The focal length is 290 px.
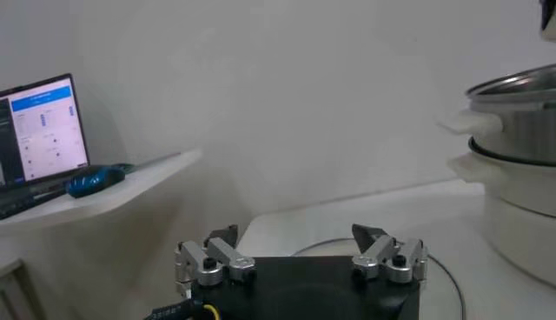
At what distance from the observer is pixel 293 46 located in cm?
65.1

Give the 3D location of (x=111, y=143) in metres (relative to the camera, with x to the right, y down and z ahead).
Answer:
(-0.474, -0.055, 0.794)

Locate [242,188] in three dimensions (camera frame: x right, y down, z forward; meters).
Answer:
(-0.100, 0.067, 0.752)

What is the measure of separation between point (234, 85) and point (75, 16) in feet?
1.51

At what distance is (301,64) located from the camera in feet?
2.16

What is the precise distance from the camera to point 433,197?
59.1 cm

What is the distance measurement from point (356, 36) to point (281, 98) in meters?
0.21

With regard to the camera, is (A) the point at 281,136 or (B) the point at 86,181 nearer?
(B) the point at 86,181

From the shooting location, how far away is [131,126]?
77.1cm

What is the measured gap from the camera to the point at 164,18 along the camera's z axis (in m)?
0.69

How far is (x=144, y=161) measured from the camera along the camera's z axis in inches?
30.93

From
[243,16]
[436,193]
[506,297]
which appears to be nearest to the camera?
[506,297]

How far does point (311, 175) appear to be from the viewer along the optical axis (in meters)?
0.71

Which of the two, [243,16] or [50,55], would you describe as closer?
[243,16]

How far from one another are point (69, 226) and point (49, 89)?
0.43 metres

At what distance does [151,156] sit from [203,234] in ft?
0.85

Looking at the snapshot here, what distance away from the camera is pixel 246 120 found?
71.0 centimetres

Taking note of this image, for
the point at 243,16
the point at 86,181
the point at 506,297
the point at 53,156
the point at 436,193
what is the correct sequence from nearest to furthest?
the point at 506,297, the point at 86,181, the point at 436,193, the point at 243,16, the point at 53,156

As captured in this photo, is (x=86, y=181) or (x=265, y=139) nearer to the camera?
(x=86, y=181)

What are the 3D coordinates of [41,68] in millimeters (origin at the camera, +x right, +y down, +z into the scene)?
(-663, -261, 782)

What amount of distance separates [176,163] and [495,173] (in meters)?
0.50

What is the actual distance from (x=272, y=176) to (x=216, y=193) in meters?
0.16

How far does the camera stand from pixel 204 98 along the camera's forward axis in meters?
0.72
